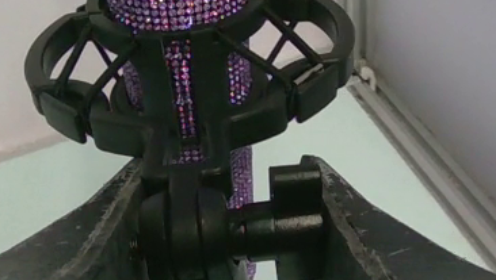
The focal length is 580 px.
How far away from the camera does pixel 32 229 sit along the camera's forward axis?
51.2 centimetres

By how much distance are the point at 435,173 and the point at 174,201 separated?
1.431 ft

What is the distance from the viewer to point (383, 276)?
0.076 m

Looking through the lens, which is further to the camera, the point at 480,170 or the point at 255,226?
the point at 480,170

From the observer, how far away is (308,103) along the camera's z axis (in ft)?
0.498

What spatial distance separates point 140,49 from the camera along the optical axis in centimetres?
15.1

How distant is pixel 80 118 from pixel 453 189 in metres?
0.416

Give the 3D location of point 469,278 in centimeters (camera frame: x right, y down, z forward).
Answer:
(2.8, 1.7, 7.6)

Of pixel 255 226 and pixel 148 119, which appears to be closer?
pixel 255 226

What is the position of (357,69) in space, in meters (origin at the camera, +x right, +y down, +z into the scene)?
(0.121, -0.080, 0.651)

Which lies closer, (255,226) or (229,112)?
(255,226)

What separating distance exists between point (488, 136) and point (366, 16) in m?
0.203

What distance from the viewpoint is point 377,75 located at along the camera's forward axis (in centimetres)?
63.7

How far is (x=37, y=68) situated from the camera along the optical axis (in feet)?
0.523

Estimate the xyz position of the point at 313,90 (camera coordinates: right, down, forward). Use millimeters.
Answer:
(17, -13, 152)

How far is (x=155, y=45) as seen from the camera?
0.488ft

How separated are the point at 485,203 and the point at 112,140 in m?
0.419

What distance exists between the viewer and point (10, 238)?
508 millimetres

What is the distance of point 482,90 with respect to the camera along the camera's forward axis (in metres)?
0.476

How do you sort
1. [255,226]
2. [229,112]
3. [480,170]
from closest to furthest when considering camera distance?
1. [255,226]
2. [229,112]
3. [480,170]

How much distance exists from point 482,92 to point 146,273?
424 millimetres

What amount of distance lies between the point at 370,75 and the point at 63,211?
34.9 cm

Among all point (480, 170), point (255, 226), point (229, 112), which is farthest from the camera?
point (480, 170)
